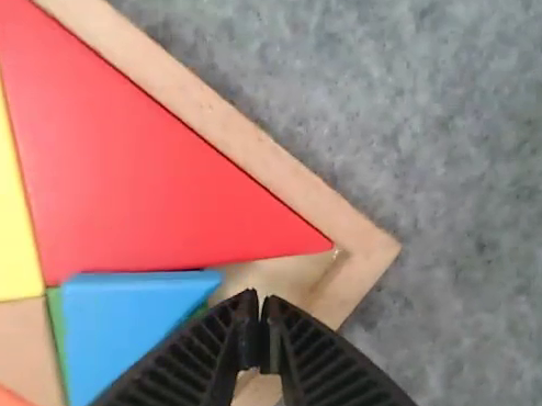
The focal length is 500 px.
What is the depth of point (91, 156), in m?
0.12
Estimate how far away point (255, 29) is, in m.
0.12
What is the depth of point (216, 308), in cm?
11.7
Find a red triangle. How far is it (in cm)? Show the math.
Location: (132, 193)
Opposite edges: (39, 253), (159, 104)
Size in the image = √((159 − 39)² + (253 − 104)²) = 191 px
Physical size ≈ 4.6 cm
Distance from the camera = focal length × physical size ÷ size in the image = 500 × 4.6 ÷ 191 = 12.0 cm
